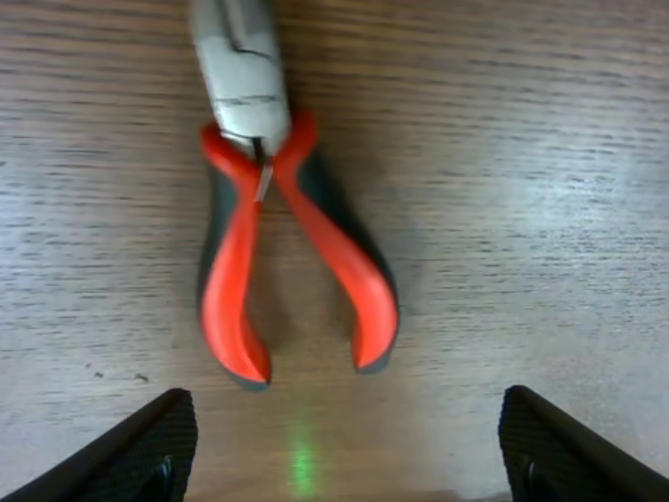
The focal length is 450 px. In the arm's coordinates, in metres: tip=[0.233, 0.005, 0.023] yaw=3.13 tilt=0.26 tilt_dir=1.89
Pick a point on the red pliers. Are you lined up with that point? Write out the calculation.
Red pliers: pixel (233, 265)
Spot straight below the gripper: (335, 283)
Gap right in the picture ≈ -0.023 m
Gap up in the picture ≈ 0.022 m
Picture right, in the arm's axes = (cos(yaw), sin(yaw)) = (cos(3.13), sin(3.13)) = (-1.000, 0.012)
Picture up, in the arm's axes = (-sin(yaw), cos(yaw)) = (-0.012, -1.000)
Move = gap right × picture right + gap up × picture up = -0.023 × (-1.000, 0.012) + 0.022 × (-0.012, -1.000) = (0.023, -0.022) m
Target = tip + move = (0.233, 0.005) + (0.023, -0.022) = (0.256, -0.017) m
Length of the move = √(0.023² + (-0.022)²) = 0.032 m
Lined up (within 0.02 m)? 0.032 ≥ 0.02, so no
